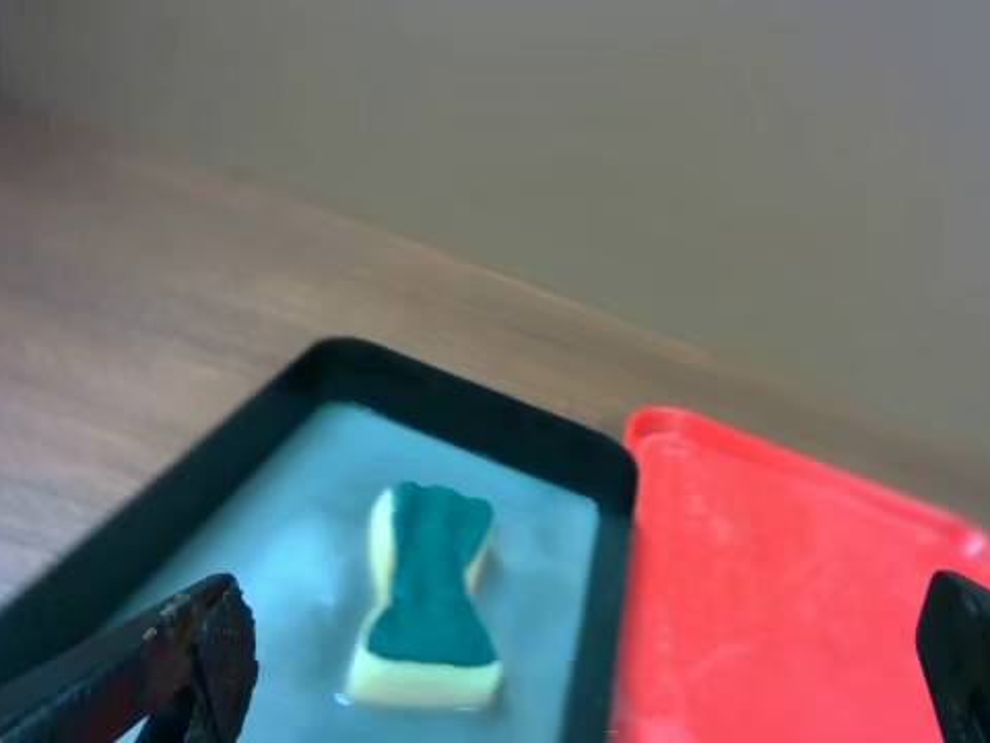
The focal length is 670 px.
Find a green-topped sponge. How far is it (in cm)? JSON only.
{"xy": [427, 663], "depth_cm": 23.9}
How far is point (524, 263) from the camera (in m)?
0.617
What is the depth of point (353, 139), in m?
0.578
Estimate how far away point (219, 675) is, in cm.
8.7
